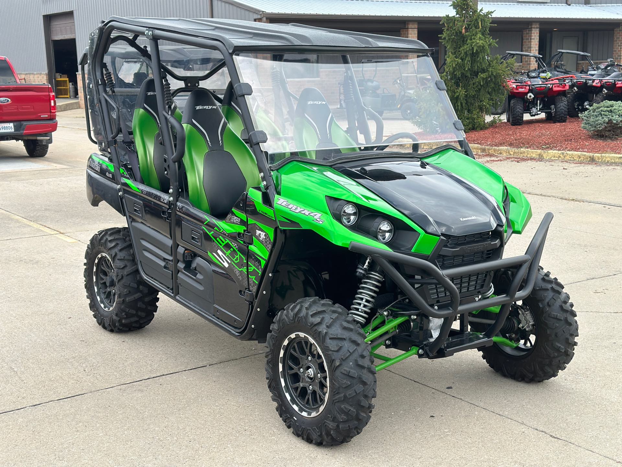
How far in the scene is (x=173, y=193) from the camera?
4469 mm

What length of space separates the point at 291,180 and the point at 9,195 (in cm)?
860

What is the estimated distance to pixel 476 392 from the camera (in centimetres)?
429

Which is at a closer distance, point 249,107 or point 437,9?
point 249,107

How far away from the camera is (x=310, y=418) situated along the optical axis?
3633mm

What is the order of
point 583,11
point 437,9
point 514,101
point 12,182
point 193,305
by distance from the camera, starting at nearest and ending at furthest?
point 193,305
point 12,182
point 514,101
point 437,9
point 583,11

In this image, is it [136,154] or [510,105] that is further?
[510,105]

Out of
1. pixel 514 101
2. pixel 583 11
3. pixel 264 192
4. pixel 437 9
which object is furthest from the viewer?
pixel 583 11

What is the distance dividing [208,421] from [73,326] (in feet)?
6.52

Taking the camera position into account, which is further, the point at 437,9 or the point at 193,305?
the point at 437,9

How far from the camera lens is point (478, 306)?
3.55 metres

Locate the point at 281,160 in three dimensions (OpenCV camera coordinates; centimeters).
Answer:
(-16, -38, 385)

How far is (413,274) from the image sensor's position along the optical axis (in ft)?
11.5

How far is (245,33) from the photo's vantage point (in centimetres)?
425

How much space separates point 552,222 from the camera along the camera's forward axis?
8.68 metres

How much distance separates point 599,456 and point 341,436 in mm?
1232

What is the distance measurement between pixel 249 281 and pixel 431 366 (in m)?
1.45

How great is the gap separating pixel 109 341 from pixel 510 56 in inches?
653

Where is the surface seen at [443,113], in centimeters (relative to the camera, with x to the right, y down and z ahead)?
(82, -74, 457)

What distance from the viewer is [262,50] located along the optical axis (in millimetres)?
3959

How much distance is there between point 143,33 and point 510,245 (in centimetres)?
455

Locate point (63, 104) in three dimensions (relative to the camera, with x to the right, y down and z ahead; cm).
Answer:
(-1044, -543, 3119)

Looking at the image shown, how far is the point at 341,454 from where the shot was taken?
3.58m
